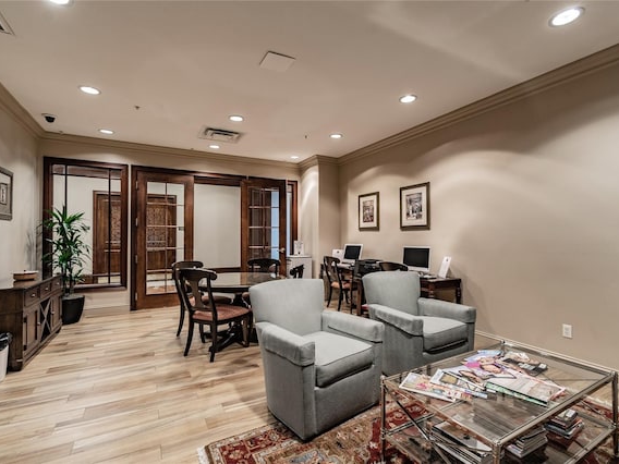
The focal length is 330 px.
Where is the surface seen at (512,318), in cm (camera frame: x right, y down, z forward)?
(212, 90, 338)

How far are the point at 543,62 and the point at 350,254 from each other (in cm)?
373

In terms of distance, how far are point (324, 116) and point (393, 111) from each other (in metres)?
0.86

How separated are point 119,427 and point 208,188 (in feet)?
21.2

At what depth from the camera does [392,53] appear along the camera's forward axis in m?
2.72

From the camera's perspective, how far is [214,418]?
229 centimetres

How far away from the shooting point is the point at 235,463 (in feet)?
5.90

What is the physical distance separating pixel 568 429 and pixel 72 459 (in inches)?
107

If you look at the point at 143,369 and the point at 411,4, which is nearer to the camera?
the point at 411,4

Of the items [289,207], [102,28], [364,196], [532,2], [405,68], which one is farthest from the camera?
[289,207]

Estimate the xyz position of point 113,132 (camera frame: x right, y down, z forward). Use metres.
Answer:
(-2.82, -1.44, 4.90)

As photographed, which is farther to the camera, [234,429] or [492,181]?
[492,181]

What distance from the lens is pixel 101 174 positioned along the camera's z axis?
19.2 ft

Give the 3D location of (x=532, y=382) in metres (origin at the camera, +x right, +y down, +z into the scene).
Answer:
(1.19, 0.80, 1.73)

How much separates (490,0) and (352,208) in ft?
13.4

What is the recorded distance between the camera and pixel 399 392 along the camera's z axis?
1672 mm

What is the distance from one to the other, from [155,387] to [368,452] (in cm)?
185

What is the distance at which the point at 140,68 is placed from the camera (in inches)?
118

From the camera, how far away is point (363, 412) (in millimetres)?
2250

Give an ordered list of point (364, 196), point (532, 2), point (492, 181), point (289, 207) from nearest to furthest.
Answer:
point (532, 2) → point (492, 181) → point (364, 196) → point (289, 207)

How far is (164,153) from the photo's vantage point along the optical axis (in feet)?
18.7

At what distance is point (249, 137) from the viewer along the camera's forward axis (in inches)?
200

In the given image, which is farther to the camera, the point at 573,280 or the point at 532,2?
the point at 573,280
